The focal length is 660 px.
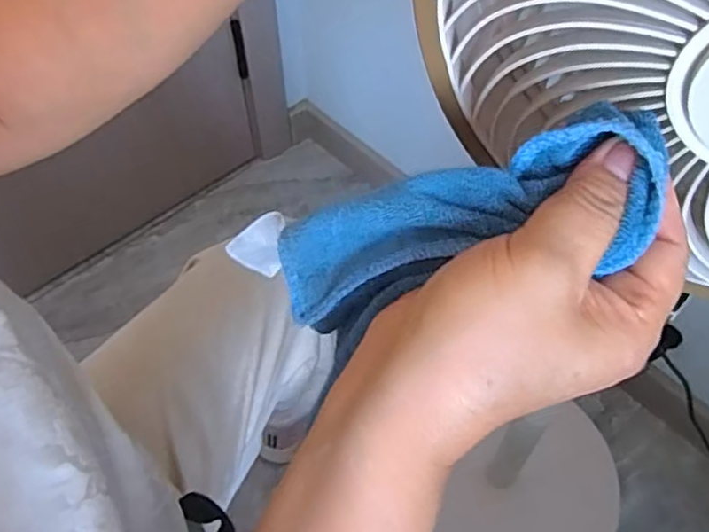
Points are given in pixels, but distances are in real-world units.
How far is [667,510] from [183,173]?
3.125 ft

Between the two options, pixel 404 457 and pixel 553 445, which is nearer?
pixel 404 457

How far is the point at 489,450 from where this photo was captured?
91.3 cm

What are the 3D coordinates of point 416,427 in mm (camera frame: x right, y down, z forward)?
(18, 47, 192)

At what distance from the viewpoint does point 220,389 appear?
55.6 cm

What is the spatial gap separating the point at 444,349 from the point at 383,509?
5.4 centimetres

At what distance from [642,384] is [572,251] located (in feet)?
2.952

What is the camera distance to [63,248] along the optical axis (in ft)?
3.772

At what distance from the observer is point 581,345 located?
193 millimetres

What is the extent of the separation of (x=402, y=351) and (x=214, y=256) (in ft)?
1.392

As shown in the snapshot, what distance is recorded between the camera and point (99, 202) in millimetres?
1176

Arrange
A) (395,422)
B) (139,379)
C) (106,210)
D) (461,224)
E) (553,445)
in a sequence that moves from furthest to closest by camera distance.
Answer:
(106,210)
(553,445)
(139,379)
(461,224)
(395,422)

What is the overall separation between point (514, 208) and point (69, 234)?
108.9 centimetres

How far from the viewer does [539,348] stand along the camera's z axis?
0.620 feet

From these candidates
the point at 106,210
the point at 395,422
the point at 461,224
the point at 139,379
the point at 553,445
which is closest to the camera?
the point at 395,422

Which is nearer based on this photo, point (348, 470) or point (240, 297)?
point (348, 470)

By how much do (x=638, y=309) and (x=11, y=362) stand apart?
214 millimetres

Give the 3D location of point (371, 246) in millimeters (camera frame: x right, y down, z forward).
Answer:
(6, -7, 242)

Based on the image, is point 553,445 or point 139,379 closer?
point 139,379

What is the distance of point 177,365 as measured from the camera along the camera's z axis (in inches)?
21.30

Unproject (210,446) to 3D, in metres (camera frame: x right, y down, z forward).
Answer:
(-0.118, 0.148, 0.549)

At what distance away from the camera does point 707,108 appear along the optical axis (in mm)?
201

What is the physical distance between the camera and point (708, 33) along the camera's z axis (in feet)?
0.604
